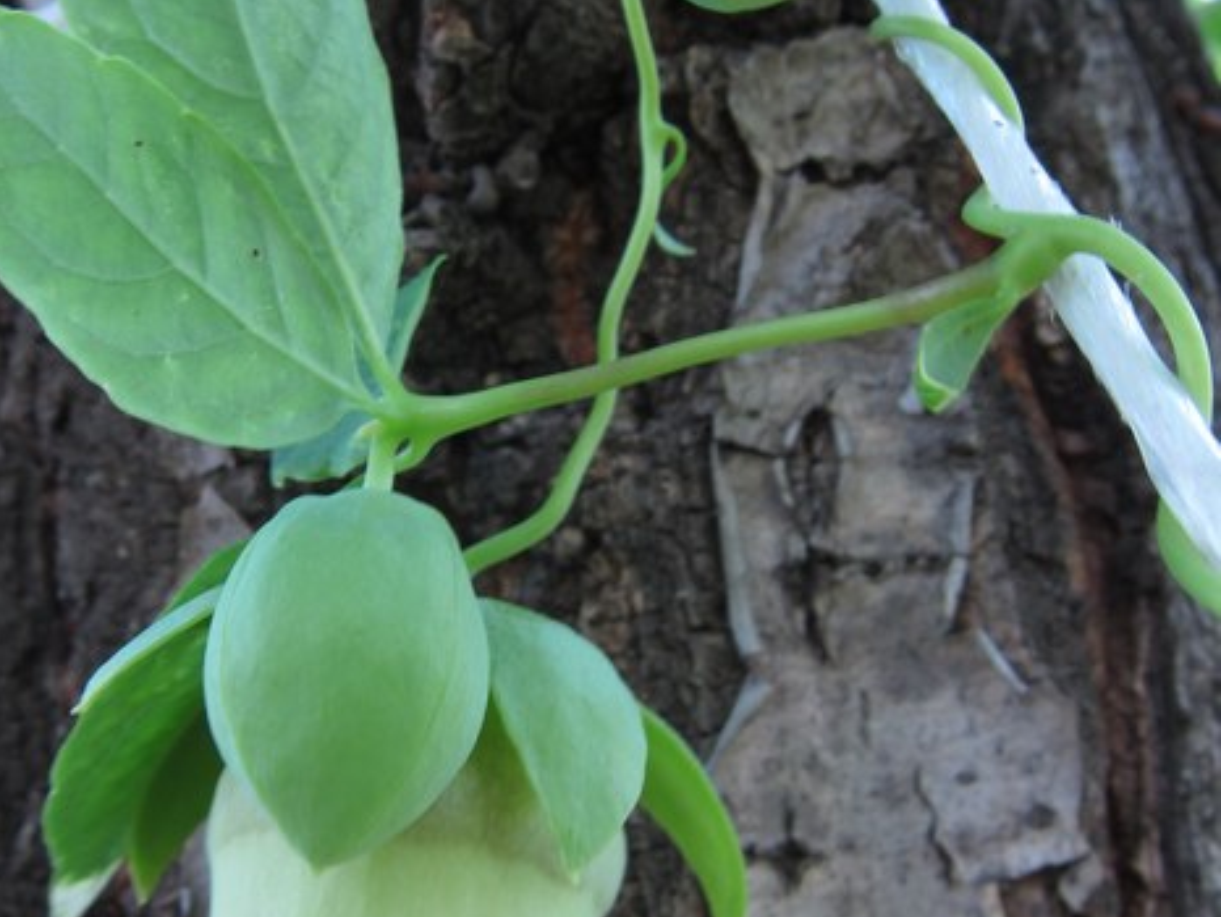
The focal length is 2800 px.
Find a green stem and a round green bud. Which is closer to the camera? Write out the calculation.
Green stem: pixel (622, 279), depth ~ 19.6 cm
Round green bud: pixel (347, 669), depth ~ 15.6 cm
Compare the depths: 15.6 < 19.6
Answer: round green bud
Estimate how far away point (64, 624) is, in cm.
22.6
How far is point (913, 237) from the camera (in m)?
0.22
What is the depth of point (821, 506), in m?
0.21
